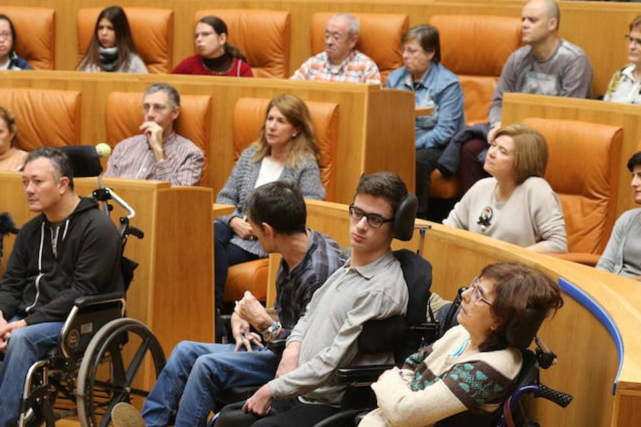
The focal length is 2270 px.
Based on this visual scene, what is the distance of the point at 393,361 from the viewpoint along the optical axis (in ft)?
18.6

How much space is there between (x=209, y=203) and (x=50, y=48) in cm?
436

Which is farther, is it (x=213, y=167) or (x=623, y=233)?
(x=213, y=167)

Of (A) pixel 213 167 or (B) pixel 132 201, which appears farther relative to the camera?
(A) pixel 213 167

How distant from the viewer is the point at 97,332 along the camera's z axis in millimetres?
6930

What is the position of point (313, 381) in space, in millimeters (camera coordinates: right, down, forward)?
(-16, 416, 5627)

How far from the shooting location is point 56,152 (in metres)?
7.49

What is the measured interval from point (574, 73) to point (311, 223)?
2.75 metres

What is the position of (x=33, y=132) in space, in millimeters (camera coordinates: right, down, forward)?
(-1259, -356, 9962)

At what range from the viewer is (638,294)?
651 centimetres

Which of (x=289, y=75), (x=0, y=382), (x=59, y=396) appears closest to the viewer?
(x=0, y=382)

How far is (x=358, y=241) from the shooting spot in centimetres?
573

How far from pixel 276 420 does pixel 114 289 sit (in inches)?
72.5

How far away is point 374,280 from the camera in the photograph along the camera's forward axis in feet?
18.6

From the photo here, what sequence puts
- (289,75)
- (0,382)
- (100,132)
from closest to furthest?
1. (0,382)
2. (100,132)
3. (289,75)

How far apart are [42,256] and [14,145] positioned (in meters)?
2.52

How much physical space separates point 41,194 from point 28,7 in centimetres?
537

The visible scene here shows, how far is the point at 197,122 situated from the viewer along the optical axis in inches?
380

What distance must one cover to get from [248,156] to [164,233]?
49.9 inches

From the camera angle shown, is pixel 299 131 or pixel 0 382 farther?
pixel 299 131

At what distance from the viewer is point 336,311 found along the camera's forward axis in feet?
18.9

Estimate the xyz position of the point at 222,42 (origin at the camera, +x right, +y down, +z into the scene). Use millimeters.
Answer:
(-482, -841, 11164)

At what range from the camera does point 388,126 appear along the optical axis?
960 centimetres
